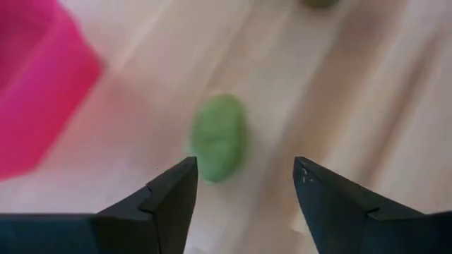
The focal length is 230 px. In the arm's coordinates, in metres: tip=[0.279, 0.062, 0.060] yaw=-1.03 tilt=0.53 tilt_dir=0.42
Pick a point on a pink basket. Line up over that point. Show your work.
Pink basket: at (51, 65)
Where the gripper would land: (238, 169)
Gap right in the image ≈ -0.111 m
Gap up in the image ≈ 0.060 m
Image right, in the arm's axes = (cos(yaw), sin(yaw)) = (cos(-1.03), sin(-1.03)) = (0.515, -0.857)
Image up, in the arm's axes = (-sin(yaw), cos(yaw)) = (0.857, 0.515)
Move = gap right * image right + gap up * image up = -0.111 * (0.515, -0.857) + 0.060 * (0.857, 0.515) = (-0.006, 0.126) m
Goal = tip + move = (0.279, 0.062) + (-0.006, 0.126) = (0.273, 0.188) m
Length of the move = sqrt((-0.006)^2 + 0.126^2) = 0.126 m
Lined up already (within 0.02 m)? 0.126 >= 0.02, so no
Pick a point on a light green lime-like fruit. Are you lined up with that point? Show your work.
Light green lime-like fruit: at (219, 135)
Where the gripper would land: (238, 169)
Gap right in the image ≈ -0.013 m
Gap up in the image ≈ 0.022 m
Image right, in the arm's axes = (cos(yaw), sin(yaw)) = (cos(-1.03), sin(-1.03)) = (0.515, -0.857)
Image up, in the arm's axes = (-sin(yaw), cos(yaw)) = (0.857, 0.515)
Move = gap right * image right + gap up * image up = -0.013 * (0.515, -0.857) + 0.022 * (0.857, 0.515) = (0.012, 0.022) m
Goal = tip + move = (0.279, 0.062) + (0.012, 0.022) = (0.291, 0.084) m
Length of the move = sqrt(0.012^2 + 0.022^2) = 0.025 m
Lined up (within 0.02 m)? 0.025 >= 0.02, so no
